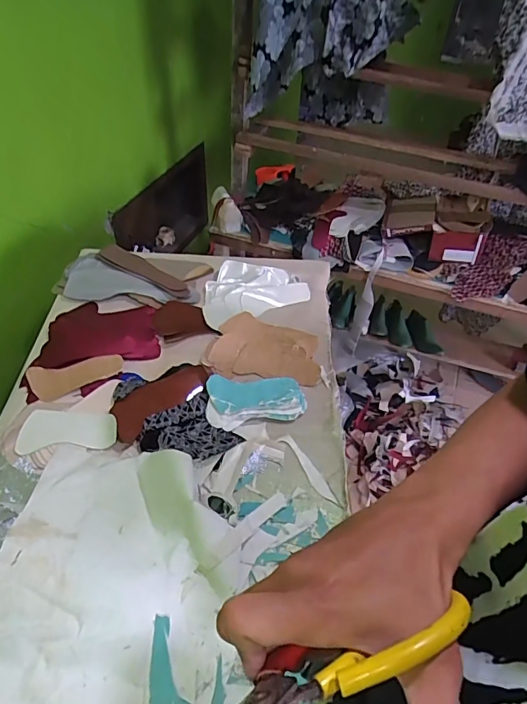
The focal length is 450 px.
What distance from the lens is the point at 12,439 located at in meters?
0.736

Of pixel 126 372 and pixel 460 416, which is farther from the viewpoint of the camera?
pixel 460 416

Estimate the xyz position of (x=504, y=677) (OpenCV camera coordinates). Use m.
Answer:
(0.121, 0.164, 0.227)

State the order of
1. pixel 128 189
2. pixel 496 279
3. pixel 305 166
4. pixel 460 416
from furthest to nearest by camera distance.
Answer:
pixel 460 416, pixel 128 189, pixel 305 166, pixel 496 279

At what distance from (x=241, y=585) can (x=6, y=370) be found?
3.263 ft

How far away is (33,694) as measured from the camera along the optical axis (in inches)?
21.03

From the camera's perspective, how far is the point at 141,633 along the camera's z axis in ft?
1.875

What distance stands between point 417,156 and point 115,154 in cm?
96.2

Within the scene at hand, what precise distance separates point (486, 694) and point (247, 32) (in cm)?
129.1

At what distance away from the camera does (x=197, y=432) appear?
2.559 ft

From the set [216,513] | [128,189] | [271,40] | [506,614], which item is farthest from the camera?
[128,189]

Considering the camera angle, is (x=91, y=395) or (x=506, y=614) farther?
(x=91, y=395)

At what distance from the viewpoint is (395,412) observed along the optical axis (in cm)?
175.1

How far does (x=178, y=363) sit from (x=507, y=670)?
2.354ft

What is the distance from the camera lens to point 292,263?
3.520 ft

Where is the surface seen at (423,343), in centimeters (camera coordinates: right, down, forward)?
(58.4, -3.2, 164.3)

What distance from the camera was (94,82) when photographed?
53.69 inches

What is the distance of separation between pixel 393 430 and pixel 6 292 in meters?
1.362

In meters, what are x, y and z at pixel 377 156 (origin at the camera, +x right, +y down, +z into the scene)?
(0.326, -0.560, 1.290)

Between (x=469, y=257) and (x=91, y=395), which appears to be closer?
(x=91, y=395)

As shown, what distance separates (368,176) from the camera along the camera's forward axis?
139.5 cm

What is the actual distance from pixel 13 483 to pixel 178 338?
383 millimetres

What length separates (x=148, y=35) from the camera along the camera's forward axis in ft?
4.571
